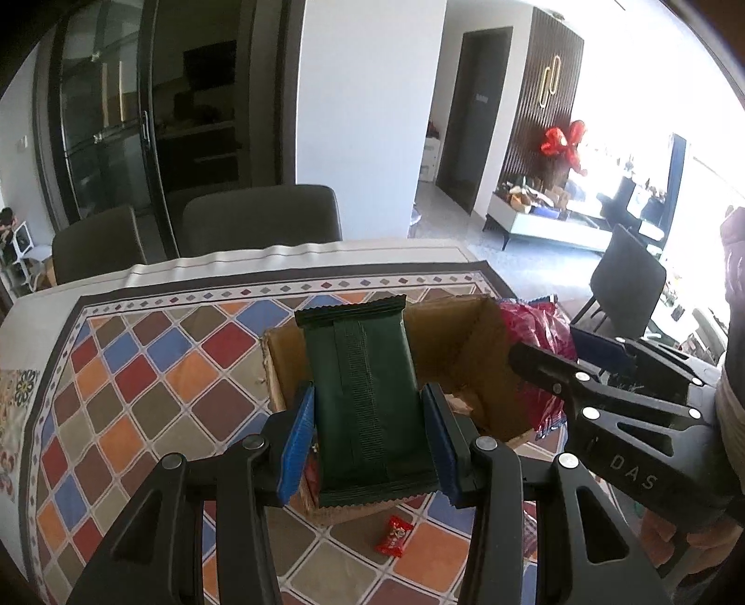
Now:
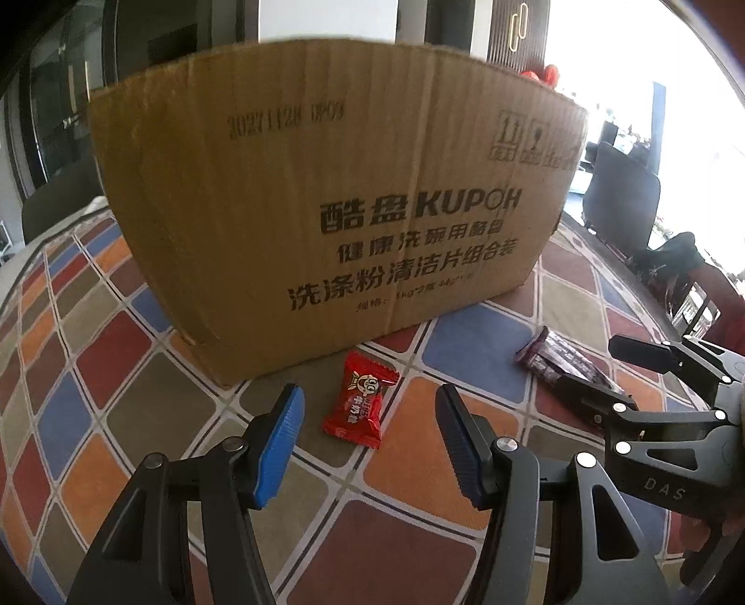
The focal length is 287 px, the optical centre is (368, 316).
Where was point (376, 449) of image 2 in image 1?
[399, 557]
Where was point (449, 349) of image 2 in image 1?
[443, 506]
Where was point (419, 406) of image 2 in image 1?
[422, 537]
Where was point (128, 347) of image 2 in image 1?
hidden
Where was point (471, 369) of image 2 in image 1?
[453, 518]
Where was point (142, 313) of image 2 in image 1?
hidden
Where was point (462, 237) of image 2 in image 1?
hidden
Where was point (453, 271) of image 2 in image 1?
hidden
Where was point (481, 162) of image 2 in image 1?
hidden
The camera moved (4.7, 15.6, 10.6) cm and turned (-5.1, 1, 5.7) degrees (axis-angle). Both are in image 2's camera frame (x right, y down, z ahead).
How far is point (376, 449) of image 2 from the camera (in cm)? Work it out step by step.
Match in image 1: (399, 557)
Lens distortion: too large to triangulate
Estimated depth ≈ 12.8 cm
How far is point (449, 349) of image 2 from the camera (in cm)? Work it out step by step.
Match in image 1: (443, 506)
Lens distortion: too large to triangulate
Estimated depth ≈ 16.9 cm
